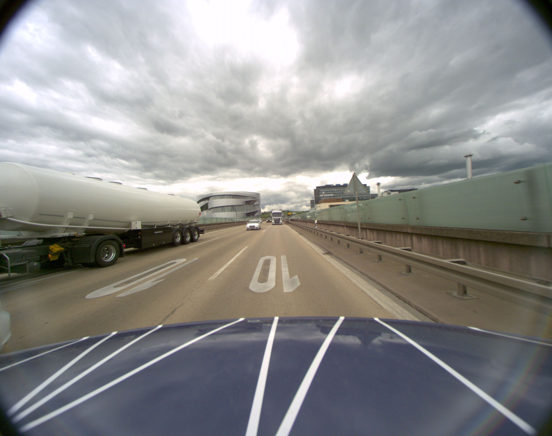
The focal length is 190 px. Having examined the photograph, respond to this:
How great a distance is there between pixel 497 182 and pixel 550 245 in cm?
116

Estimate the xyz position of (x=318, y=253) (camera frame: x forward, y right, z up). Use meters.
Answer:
(8.89, 1.89, -1.51)

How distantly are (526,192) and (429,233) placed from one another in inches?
79.5

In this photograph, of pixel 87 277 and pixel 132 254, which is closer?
pixel 87 277

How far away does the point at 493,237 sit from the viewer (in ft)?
11.6

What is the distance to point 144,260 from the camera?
8841mm

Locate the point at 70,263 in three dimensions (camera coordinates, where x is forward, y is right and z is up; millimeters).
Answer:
(6461, -6898, -1452)

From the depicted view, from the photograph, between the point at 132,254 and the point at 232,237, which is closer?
the point at 132,254

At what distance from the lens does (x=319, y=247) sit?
402 inches

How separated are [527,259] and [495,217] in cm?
79

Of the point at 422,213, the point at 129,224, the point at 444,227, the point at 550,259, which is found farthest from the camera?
the point at 129,224

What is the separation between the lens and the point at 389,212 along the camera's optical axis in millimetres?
6729

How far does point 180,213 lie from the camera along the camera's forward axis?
12342mm

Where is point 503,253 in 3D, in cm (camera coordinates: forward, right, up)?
(338, 394, -58)

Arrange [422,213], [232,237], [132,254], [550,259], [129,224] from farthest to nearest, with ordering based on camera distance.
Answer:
[232,237]
[132,254]
[129,224]
[422,213]
[550,259]

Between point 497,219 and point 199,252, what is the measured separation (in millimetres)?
10851

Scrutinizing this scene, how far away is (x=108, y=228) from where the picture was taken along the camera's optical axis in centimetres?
770

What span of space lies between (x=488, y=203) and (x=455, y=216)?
70 cm

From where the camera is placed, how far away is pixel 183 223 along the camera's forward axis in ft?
43.0

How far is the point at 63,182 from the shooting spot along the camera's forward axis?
20.3ft

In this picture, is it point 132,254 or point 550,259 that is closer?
point 550,259

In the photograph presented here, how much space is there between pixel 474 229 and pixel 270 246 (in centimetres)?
892

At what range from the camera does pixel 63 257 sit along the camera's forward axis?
20.4ft
